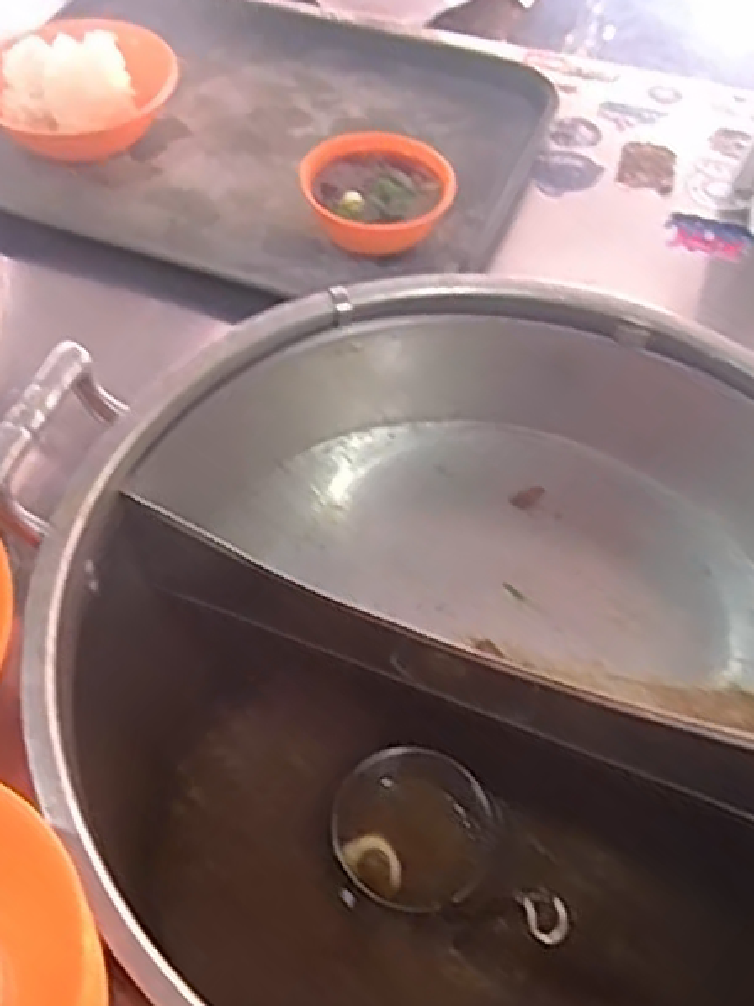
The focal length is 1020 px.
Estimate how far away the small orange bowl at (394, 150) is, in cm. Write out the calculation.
Edges: (300, 189), (457, 189)
Physical size ≈ 11.3 cm
Size in the image = 457 - 300 = 157 px
Depth = focal length × physical size / size in the image = 1020 × 11.3 / 157 = 73.4 cm
